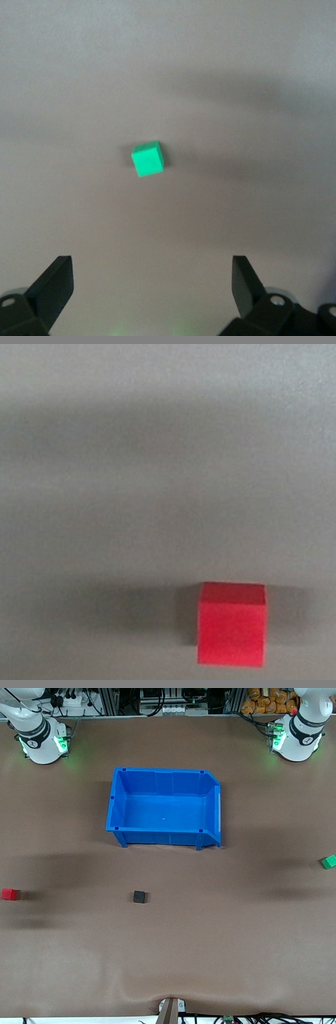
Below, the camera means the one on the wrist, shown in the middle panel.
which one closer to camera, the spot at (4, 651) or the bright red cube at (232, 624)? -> The bright red cube at (232, 624)
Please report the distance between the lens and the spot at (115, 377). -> 304 millimeters
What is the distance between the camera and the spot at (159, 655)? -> 331 millimeters
